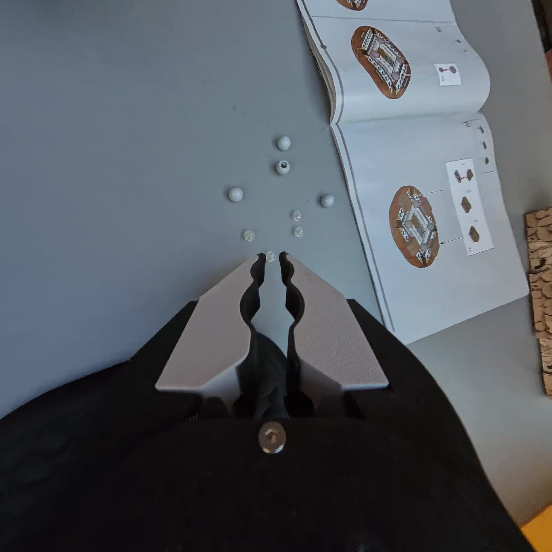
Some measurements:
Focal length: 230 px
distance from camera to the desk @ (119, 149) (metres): 0.153
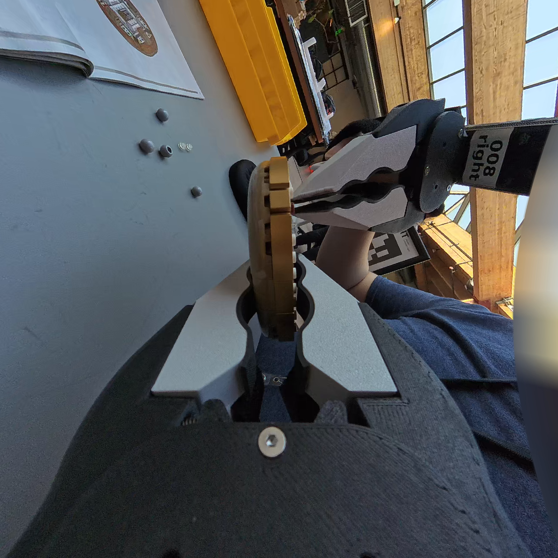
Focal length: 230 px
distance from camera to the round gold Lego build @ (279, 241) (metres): 0.088
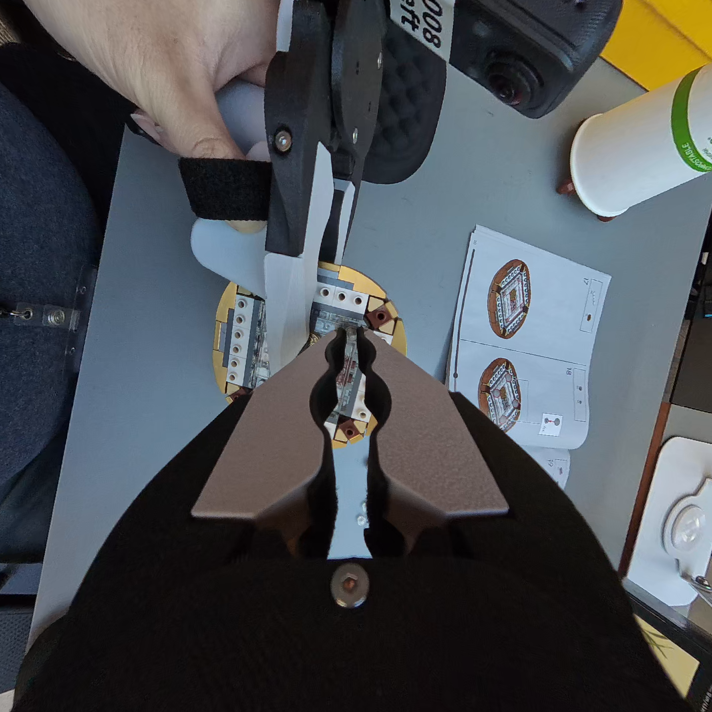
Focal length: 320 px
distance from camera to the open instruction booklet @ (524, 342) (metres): 0.316
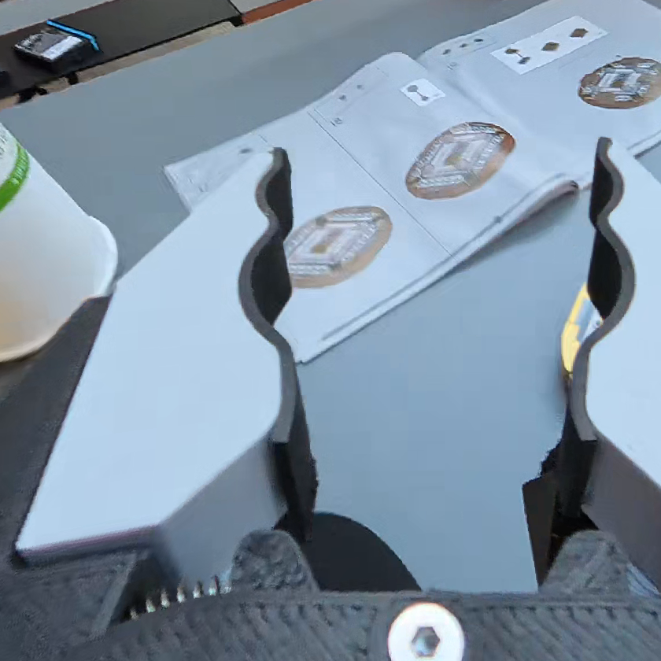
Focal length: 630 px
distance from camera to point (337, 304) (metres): 0.336
